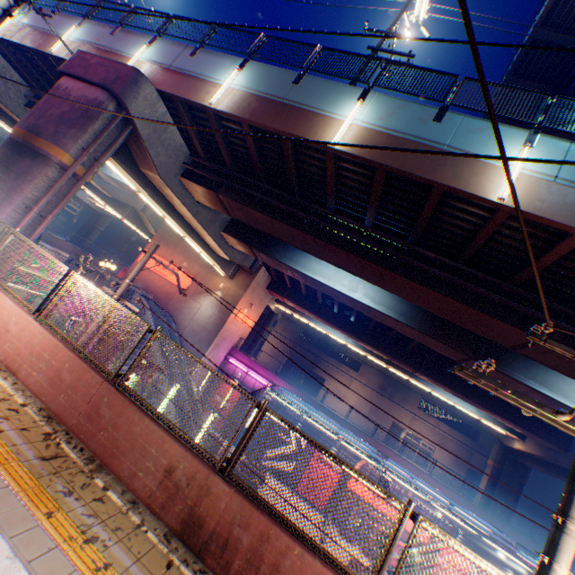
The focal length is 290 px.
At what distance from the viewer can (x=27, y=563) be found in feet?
9.53

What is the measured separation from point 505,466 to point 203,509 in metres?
37.5

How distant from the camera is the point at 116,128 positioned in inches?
447

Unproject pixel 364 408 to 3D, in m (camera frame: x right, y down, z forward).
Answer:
(11.70, 18.40, 43.78)

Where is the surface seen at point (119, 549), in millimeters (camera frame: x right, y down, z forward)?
(-2102, 3286, 3607)

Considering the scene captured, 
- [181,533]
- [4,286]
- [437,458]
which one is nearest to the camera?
[181,533]

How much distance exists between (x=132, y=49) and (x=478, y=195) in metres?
15.3

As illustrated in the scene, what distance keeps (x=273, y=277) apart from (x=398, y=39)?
24.9 meters

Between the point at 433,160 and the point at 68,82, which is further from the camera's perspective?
the point at 68,82

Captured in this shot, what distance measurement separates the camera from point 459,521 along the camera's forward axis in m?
13.3

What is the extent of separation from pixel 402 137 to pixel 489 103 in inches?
291

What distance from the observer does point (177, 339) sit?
2519cm

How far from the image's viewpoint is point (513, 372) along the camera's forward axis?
13875 mm

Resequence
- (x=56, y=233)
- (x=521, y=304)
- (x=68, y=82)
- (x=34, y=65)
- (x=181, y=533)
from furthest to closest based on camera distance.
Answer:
(x=56, y=233), (x=34, y=65), (x=68, y=82), (x=521, y=304), (x=181, y=533)

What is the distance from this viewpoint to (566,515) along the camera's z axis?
3.10m

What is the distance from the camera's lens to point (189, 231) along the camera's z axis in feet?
61.7

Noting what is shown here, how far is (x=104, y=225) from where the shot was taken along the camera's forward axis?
50969mm

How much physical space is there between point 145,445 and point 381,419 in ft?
147

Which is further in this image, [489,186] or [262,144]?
[262,144]

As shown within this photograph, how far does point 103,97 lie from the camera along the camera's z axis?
10.8m

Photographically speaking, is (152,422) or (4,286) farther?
(4,286)

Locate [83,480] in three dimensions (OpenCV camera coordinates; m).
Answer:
(-3.04, 2.86, 4.27)

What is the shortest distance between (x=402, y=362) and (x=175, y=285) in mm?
21886
